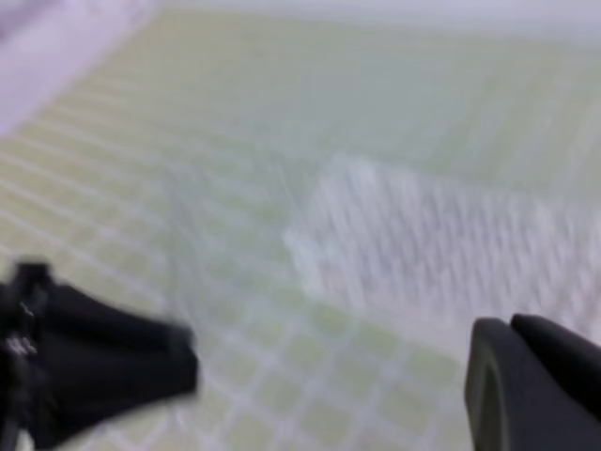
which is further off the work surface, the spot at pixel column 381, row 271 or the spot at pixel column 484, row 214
spot at pixel column 484, row 214
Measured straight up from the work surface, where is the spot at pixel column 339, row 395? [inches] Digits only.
0.0
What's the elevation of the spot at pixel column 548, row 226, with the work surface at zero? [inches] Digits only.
2.3
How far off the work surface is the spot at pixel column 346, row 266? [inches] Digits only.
0.6
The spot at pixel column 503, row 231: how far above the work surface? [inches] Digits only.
2.2
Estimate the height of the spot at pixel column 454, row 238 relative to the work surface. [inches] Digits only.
1.4
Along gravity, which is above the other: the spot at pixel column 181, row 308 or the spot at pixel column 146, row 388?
spot at pixel column 146, row 388
